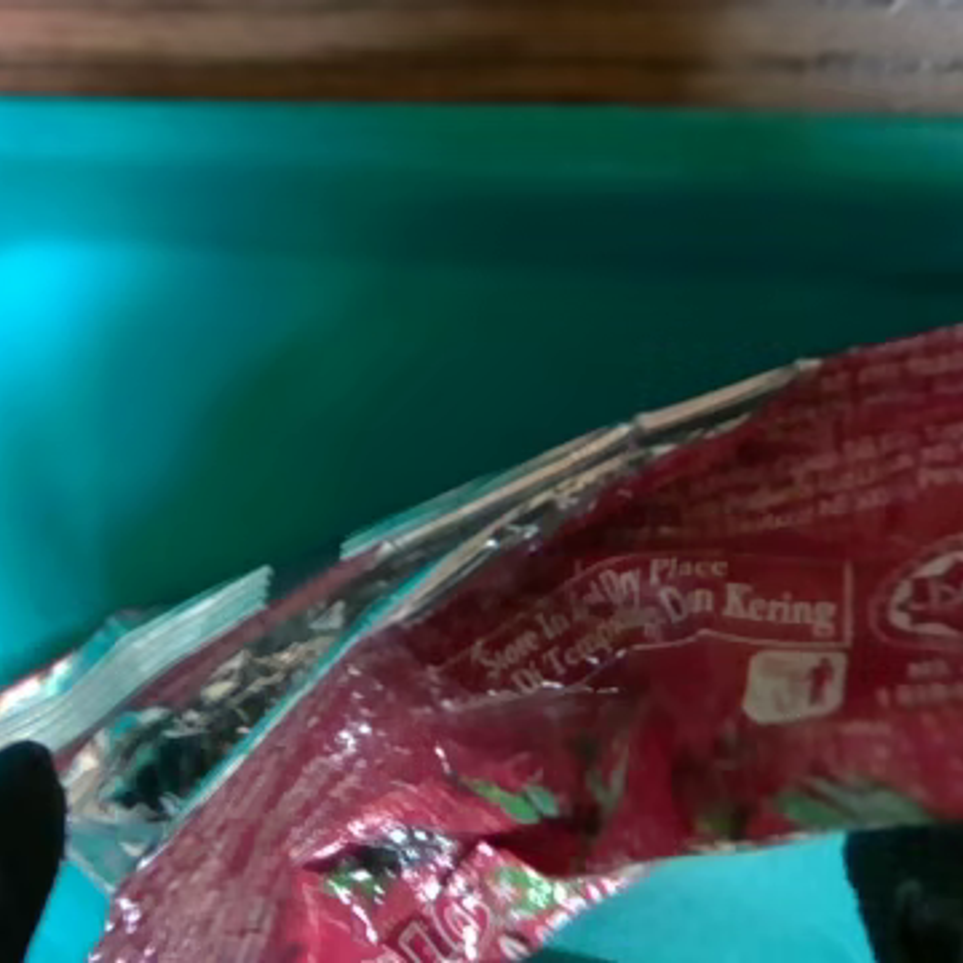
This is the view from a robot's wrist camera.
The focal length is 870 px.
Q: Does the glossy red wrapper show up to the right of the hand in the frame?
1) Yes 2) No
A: 1)
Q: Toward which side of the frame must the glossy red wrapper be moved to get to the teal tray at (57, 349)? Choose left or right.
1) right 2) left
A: 2)
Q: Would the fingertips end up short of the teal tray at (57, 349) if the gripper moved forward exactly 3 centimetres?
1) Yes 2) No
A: 2)
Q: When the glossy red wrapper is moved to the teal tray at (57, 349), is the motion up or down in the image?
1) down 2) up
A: 2)
